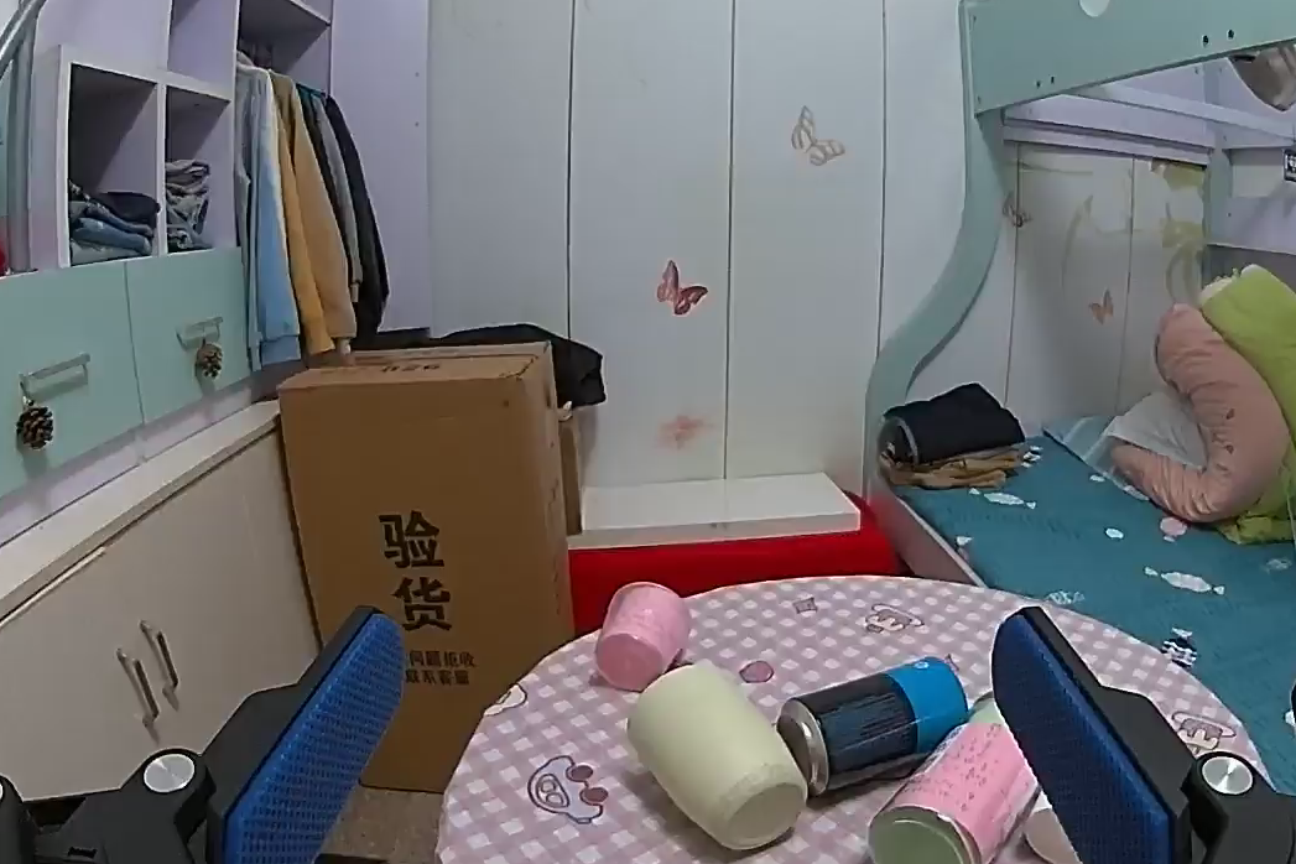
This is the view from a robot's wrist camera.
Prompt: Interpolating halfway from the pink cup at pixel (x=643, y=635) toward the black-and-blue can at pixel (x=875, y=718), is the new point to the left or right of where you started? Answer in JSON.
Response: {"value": "right"}

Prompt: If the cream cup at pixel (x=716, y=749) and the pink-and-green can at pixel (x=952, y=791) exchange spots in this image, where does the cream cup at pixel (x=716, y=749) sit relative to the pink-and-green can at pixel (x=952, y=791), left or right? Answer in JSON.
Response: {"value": "right"}

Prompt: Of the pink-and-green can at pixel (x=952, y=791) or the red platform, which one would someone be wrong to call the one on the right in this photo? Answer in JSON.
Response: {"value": "the red platform"}

